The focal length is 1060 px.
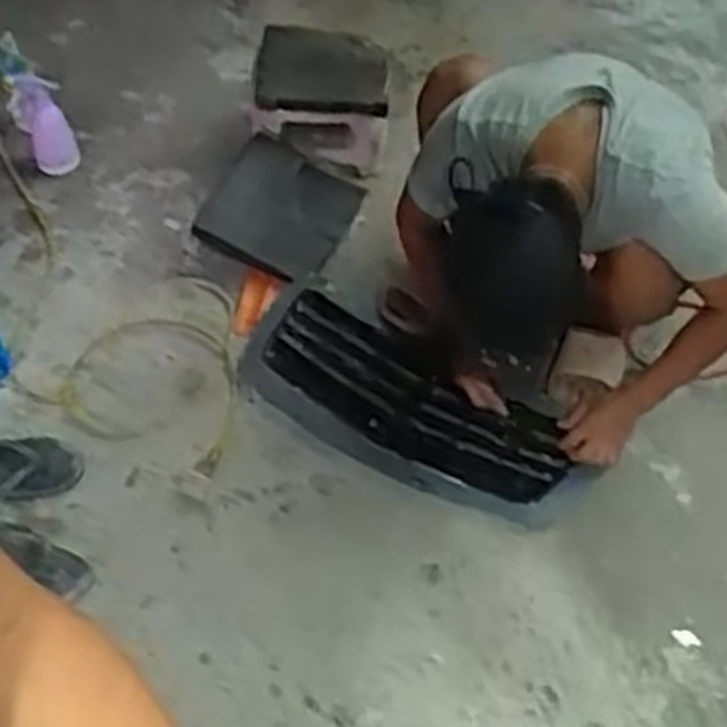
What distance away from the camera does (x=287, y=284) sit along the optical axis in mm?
1904

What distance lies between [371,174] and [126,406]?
65.6cm

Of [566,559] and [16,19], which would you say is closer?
[566,559]

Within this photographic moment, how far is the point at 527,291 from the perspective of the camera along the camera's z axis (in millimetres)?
1389

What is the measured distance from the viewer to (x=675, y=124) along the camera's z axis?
1.468m

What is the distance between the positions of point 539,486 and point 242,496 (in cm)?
46.7

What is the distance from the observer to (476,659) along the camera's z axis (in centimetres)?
149.9

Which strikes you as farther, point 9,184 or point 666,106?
point 9,184

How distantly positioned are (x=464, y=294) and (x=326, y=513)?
0.419 m

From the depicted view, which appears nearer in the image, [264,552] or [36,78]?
[264,552]

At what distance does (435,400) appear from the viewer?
1.728 meters

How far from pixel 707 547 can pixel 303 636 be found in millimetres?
636

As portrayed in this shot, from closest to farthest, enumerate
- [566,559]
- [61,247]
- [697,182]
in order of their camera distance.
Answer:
1. [697,182]
2. [566,559]
3. [61,247]

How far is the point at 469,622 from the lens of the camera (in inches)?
60.16

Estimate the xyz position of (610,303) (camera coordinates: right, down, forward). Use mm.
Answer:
(341, -83, 1449)

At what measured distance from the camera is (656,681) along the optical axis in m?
1.482

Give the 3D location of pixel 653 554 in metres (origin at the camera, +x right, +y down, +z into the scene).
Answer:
(0.444, 0.293, 1.594)

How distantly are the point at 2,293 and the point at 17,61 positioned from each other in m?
0.478

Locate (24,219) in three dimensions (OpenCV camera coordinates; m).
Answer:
(-0.630, -0.266, 2.020)

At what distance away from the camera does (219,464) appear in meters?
1.675

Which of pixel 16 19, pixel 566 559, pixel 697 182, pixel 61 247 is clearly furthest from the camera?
pixel 16 19

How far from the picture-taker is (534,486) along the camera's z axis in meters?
1.630

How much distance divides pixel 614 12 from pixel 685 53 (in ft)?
0.762
